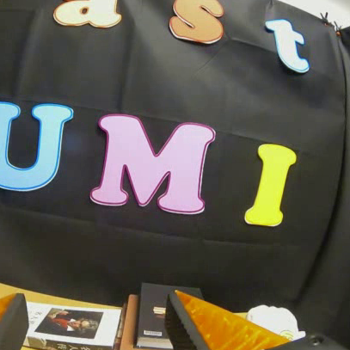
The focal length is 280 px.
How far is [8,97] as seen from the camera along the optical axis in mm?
798

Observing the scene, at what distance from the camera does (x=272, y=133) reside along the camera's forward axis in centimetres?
96.1

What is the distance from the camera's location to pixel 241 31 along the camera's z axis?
0.946m

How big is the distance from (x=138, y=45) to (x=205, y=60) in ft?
0.785

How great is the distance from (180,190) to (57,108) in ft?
1.655

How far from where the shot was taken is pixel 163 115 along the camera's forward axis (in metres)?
0.895

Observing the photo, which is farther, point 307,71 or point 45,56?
point 307,71

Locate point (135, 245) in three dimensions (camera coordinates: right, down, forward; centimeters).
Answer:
(-12.2, 26.5, 89.3)

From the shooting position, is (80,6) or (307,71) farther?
(307,71)

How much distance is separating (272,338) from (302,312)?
47.09 inches

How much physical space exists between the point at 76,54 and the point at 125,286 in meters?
0.928

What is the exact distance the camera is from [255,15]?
96.1 centimetres

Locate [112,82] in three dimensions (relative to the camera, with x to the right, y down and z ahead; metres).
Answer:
(-0.192, -0.351, 0.864)

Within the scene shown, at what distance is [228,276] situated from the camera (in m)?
0.954

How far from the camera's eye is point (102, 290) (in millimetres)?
874

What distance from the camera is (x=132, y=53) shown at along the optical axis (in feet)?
2.861

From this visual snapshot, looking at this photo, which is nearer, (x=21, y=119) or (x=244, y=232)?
(x=21, y=119)

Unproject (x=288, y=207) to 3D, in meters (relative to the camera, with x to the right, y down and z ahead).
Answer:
(0.426, 0.131, 0.983)

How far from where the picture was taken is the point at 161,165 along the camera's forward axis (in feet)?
2.945

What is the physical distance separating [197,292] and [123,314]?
0.748ft

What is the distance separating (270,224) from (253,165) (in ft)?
0.810
